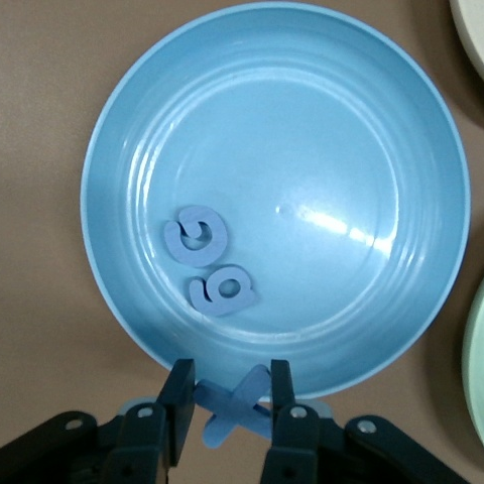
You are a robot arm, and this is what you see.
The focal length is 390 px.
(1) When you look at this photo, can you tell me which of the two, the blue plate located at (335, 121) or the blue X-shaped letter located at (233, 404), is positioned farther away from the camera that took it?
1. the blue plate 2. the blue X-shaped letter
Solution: 1.
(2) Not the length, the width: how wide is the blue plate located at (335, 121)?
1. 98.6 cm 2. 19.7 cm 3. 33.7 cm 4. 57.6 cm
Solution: 2.
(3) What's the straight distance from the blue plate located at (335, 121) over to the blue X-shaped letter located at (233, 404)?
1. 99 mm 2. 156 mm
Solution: 2.
